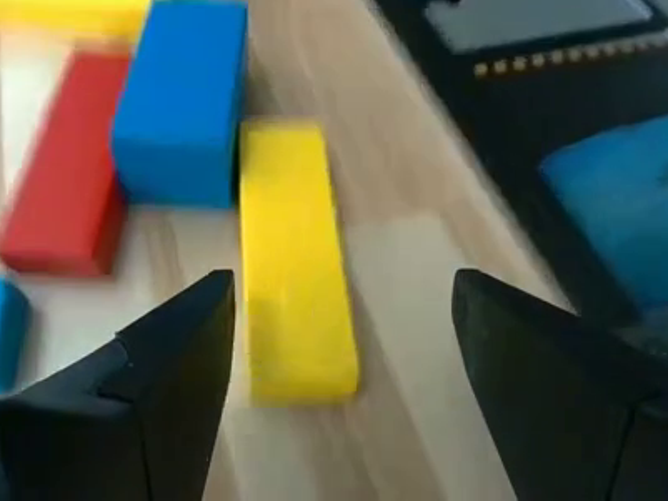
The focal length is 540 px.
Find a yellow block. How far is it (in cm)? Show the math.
Pixel: (297, 303)
Endpoints: (243, 265), (341, 256)
Size in the image = √((341 - 243)² + (265 - 256)²) = 98 px
True size ≈ 2.4 cm
Distance = focal length × true size / size in the image = 540 × 2.4 / 98 = 13.2 cm
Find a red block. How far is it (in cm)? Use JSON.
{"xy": [60, 227], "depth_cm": 13.1}
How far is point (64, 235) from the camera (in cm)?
13.0
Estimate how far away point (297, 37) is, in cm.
20.5
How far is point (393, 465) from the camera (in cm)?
12.1
